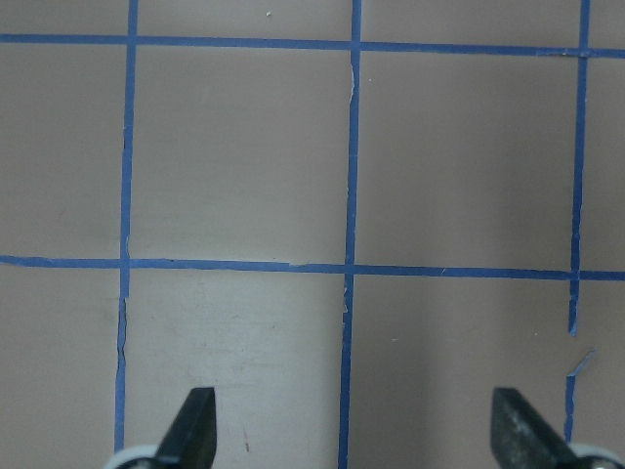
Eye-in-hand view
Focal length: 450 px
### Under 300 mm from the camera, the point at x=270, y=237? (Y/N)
N

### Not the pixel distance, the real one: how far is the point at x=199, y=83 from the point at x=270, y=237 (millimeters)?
182

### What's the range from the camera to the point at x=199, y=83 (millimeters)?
482

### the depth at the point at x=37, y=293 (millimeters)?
484

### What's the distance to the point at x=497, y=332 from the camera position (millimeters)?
483

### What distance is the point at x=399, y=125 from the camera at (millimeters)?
482

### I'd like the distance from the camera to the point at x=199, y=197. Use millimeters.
483

